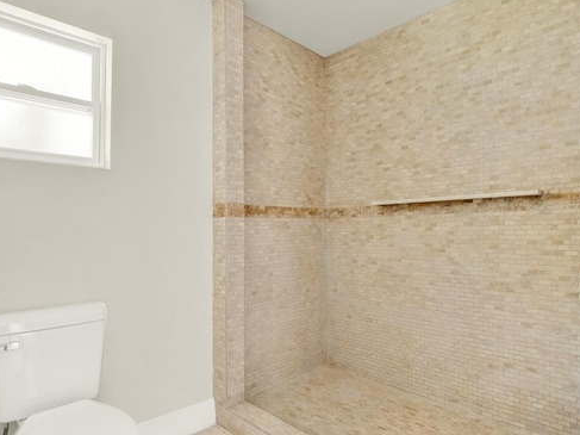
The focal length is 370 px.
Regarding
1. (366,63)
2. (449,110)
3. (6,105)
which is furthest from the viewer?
(366,63)

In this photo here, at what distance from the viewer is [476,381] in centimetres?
242

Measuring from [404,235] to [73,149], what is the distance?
7.36 feet

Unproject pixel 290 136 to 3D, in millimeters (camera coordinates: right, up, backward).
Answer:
(-5, 666, -3039)

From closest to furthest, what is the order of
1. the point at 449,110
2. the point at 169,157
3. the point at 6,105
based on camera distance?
1. the point at 6,105
2. the point at 169,157
3. the point at 449,110

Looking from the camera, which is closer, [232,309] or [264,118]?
[232,309]

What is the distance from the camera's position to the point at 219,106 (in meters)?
2.41

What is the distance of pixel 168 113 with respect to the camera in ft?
7.24

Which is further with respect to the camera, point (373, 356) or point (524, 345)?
point (373, 356)

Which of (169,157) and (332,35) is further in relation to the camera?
(332,35)

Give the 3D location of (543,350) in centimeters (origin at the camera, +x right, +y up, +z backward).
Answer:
(146, -77, -219)

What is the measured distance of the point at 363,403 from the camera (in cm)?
257

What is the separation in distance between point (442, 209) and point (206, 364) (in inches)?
75.2

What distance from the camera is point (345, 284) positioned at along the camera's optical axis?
10.3ft

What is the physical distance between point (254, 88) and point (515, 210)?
194 cm

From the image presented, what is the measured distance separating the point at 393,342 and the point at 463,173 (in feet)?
4.39

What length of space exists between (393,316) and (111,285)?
2.01m

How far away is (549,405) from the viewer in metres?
2.17

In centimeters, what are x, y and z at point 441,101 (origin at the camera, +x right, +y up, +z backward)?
(105, 81, -264)

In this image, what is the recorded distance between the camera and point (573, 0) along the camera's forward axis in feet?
7.07

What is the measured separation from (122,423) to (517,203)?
2.39 metres

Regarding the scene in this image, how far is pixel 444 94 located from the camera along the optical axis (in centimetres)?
262

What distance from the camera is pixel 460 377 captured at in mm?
2495
